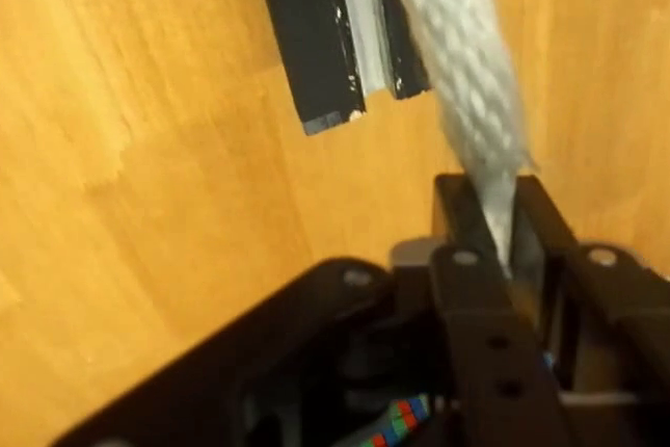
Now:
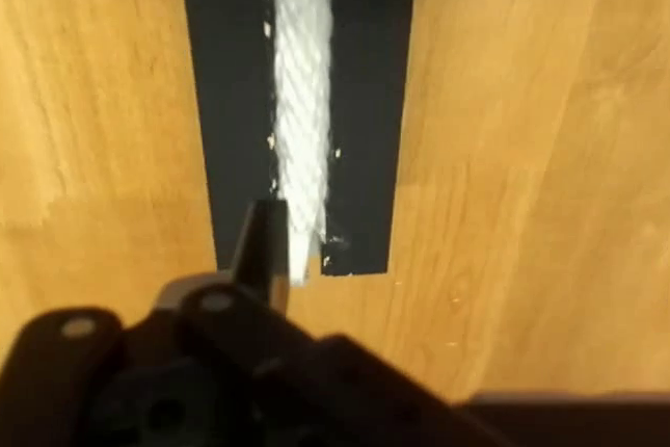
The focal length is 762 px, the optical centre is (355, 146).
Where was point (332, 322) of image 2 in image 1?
[399, 194]
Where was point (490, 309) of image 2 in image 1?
[534, 136]
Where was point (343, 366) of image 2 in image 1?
on the gripper
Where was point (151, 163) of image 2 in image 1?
[205, 83]
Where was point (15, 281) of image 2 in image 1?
[105, 242]
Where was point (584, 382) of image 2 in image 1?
[628, 183]
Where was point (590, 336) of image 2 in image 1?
[625, 136]
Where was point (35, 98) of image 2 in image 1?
[87, 47]
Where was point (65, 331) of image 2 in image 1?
on the gripper
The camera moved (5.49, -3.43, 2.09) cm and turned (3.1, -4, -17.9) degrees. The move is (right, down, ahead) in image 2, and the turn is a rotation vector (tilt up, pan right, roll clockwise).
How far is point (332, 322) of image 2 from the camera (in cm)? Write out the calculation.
Match in image 1: (399, 194)
Lens distortion: small
Without the rotation = (399, 194) rotated by (-3.1, 4, 17.9) degrees = (429, 255)
Disparity in x = 429 − 332 = 97 px
Pixels from centre = 429 − 355 = 74 px
Depth = (focal length × move right − pixels from centre × move ahead) ÷ disparity = (762 × 5.49 − 74 × 2.09) ÷ 97 = (4183.38 − 154.66) ÷ 97 = 4028.72 ÷ 97 = 41.5 cm
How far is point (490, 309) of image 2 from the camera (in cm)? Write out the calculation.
Match in image 1: (534, 136)
Lens distortion: small
Without the rotation = (534, 136) rotated by (-3.1, 4, 17.9) degrees = (579, 242)
Disparity in x = 579 − 490 = 89 px
Pixels from centre = 579 − 355 = 224 px
Depth = (focal length × move right − pixels from centre × move ahead) ÷ disparity = (762 × 5.49 − 224 × 2.09) ÷ 89 = (4183.38 − 468.16) ÷ 89 = 3715.22 ÷ 89 = 41.7 cm
